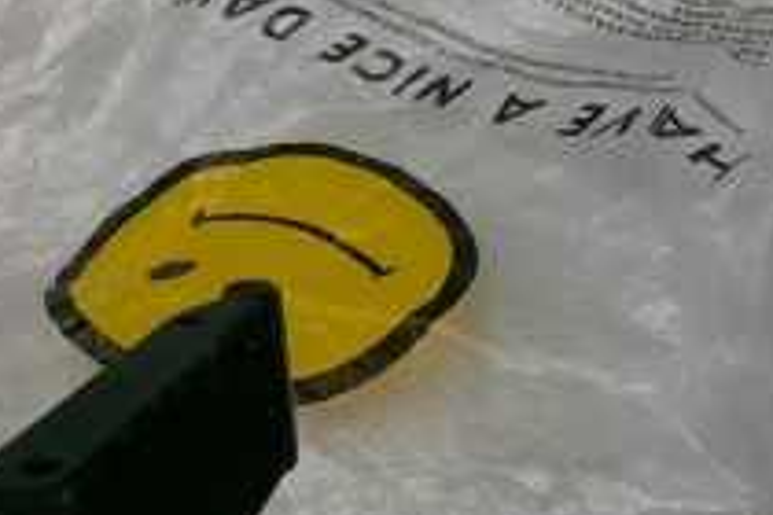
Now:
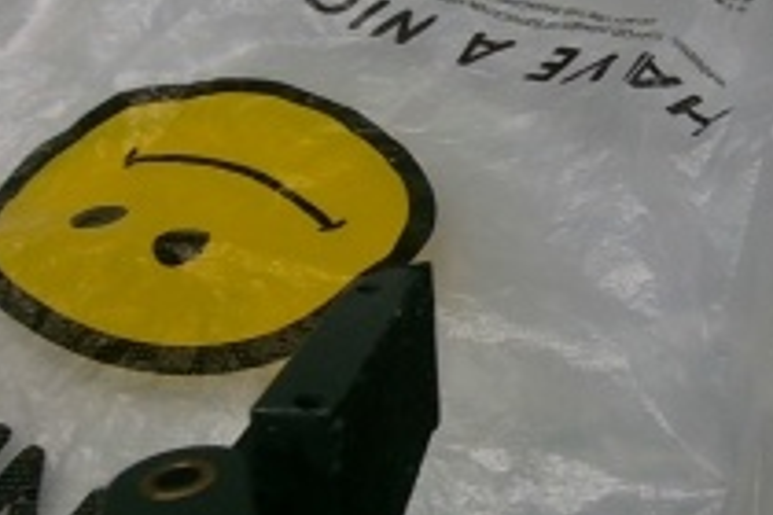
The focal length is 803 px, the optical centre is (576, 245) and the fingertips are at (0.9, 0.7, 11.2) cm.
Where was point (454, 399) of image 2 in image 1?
[498, 427]
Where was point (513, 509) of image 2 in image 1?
out of view
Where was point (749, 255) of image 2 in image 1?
[768, 287]
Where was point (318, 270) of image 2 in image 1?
[372, 312]
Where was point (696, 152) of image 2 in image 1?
[717, 196]
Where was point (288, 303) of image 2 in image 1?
[346, 342]
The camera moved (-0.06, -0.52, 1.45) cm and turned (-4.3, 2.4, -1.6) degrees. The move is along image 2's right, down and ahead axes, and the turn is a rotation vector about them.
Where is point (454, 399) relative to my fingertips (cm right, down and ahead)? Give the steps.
Match in image 1: (498, 427)
Lens distortion: small
With the camera's turn undone = (498, 427) rotated by (4.3, -2.4, 1.6) degrees = (461, 363)
Shift in y = 363 - 399 = -36 px
Pixels from centre = 363 - 245 = 118 px
Depth = (focal length · move down - pixels from centre · move ahead) / shift = (803 · (-0.52) - 118 · 1.45) / (-36) = (-417.56 - 171.1) / (-36) = -588.66 / (-36) = 16.4 cm
Right of the camera = (x - centre x) · depth / focal length = (454 - 576) · 16.4 / 803 = -2.5 cm
Down from the camera = (y - centre y) · depth / focal length = (399 - 245) · 16.4 / 803 = 3.1 cm
Offset = (right, down, depth) - fingertips = (-2.5, 3.1, 16.4) - (0.9, 0.7, 11.2) = (-3.4, 2.4, 5.2) cm
Between the fingers? no
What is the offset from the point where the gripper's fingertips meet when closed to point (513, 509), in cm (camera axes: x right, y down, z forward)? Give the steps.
Match in image 1: out of view, so can't triangulate
Depth ≈ 14.6 cm
Right of the camera = (x - centre x) · depth / focal length = (513 - 576) · 14.6 / 803 = -1.1 cm
Down from the camera = (y - centre y) · depth / focal length = (509 - 245) · 14.6 / 803 = 4.8 cm
Offset = (right, down, depth) - fingertips = (-1.1, 4.8, 14.6) - (0.9, 0.7, 11.2) = (-2.0, 4.1, 3.4) cm
Between the fingers? no
